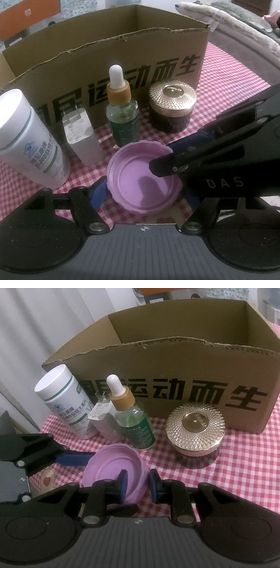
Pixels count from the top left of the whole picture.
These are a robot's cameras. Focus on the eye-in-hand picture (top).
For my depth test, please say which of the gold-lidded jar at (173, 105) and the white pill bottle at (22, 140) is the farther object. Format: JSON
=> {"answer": "gold-lidded jar"}
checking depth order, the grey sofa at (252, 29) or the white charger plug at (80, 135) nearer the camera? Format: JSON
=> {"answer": "white charger plug"}
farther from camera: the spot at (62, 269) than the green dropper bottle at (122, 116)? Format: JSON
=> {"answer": false}
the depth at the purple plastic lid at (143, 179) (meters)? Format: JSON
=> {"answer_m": 0.153}
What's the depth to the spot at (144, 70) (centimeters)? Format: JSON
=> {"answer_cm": 17.1}
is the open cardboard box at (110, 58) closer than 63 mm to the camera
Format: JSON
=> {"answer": false}
